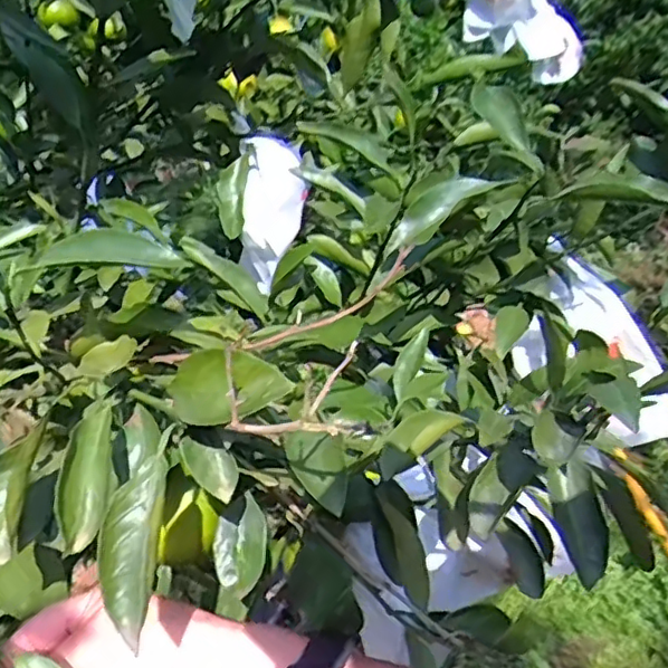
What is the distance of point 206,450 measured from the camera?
1.010 ft

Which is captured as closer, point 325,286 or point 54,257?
point 54,257

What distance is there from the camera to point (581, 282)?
1.855ft

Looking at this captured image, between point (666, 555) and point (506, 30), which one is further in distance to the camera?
point (506, 30)

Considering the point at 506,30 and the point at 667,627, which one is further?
the point at 506,30

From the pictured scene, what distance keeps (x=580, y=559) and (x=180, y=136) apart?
1.758ft

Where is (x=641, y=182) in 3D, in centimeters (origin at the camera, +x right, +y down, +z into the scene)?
(17.4, -8.6, 39.1)

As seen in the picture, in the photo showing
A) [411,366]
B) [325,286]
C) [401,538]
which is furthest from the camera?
[325,286]

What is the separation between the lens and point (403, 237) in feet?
1.241

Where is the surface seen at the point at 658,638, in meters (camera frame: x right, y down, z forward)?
(0.496, 0.465, 1.055)

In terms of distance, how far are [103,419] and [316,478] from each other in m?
0.098

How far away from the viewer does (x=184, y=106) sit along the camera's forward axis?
0.638 meters

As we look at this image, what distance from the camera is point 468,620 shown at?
1.198 feet

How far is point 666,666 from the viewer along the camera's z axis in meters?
1.009

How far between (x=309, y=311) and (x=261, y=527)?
220 millimetres

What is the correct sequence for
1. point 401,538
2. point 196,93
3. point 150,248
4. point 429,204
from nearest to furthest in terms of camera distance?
point 150,248, point 401,538, point 429,204, point 196,93

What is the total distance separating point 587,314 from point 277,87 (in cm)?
73.6

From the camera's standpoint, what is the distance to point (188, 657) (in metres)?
0.351

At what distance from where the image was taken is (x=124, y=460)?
1.053ft

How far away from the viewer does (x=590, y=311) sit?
566 millimetres

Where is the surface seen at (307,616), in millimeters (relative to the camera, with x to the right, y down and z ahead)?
(-15, 158, 388)

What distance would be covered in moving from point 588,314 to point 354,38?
0.299 meters

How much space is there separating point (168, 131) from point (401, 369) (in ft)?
1.140
